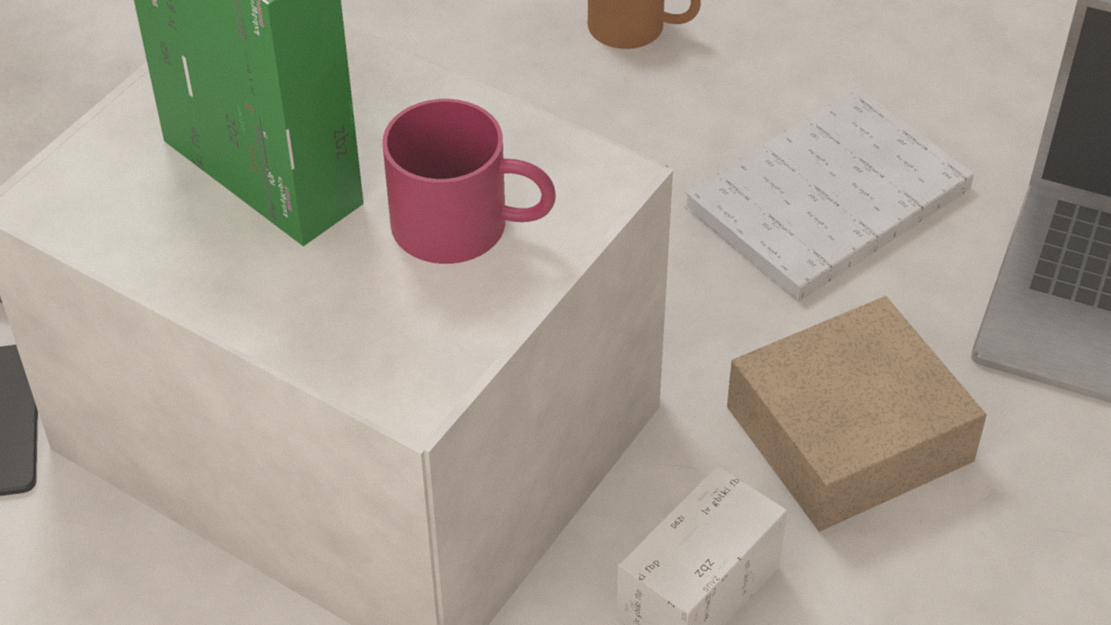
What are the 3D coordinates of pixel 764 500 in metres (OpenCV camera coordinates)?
(0.152, 0.137, 1.427)

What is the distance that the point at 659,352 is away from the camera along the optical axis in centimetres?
152.0

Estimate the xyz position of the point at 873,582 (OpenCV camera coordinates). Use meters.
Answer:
(0.238, 0.202, 1.468)

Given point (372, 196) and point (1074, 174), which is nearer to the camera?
point (372, 196)

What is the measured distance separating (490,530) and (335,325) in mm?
193

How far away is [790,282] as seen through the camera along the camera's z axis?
165.0 centimetres

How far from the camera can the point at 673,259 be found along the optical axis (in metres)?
1.685

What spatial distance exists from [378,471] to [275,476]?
121 millimetres

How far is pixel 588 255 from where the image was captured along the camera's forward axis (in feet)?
4.342

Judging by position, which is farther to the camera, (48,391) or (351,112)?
(48,391)

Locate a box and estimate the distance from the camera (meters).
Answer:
(854, 411), 1.497 meters

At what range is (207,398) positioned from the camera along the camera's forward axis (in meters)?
1.334

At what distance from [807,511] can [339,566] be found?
365 mm

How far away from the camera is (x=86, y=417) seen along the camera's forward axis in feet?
4.827

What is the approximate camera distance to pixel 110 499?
1.521m

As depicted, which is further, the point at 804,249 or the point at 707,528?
the point at 804,249

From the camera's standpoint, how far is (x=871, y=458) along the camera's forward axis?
146.8cm

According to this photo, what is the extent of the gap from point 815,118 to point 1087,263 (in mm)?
277
